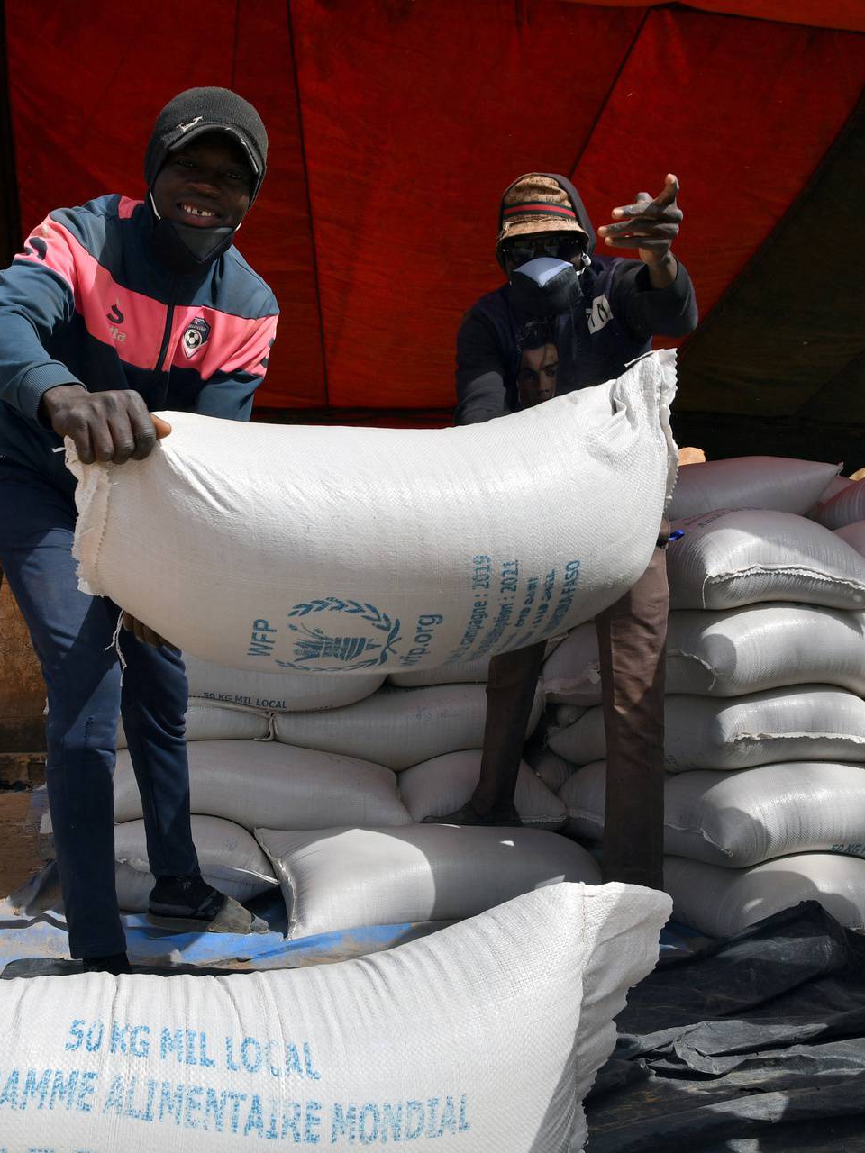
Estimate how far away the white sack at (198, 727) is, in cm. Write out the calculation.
Endpoints: (117, 726), (270, 717)
True size: about 38.5 cm
Size in the image = sqrt((270 - 117)^2 + (726 - 717)^2) = 153 px
Focal length: about 1170 px
Distance from the camera = focal length * true size / size in the image = 1170 * 38.5 / 153 = 294.4 cm
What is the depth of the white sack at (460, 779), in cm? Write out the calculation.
Endpoints: (399, 792), (563, 803)
True size: about 38.3 cm
Size in the image = sqrt((563 - 399)^2 + (803 - 792)^2) = 164 px
Distance from the camera = focal length * true size / size in the image = 1170 * 38.3 / 164 = 273.2 cm
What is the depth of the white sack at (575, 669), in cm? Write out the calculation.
Endpoints: (586, 622), (586, 707)
True size: about 19.6 cm
Size in the image = 707 - 622 = 85 px
Distance from the camera = focal length * true size / size in the image = 1170 * 19.6 / 85 = 269.8 cm
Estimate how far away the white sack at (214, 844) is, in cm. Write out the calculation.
Endpoints: (115, 838), (272, 867)
True size: about 34.2 cm
Size in the image = sqrt((272 - 115)^2 + (867 - 838)^2) = 160 px
Distance from the camera = focal length * true size / size in the image = 1170 * 34.2 / 160 = 250.1 cm
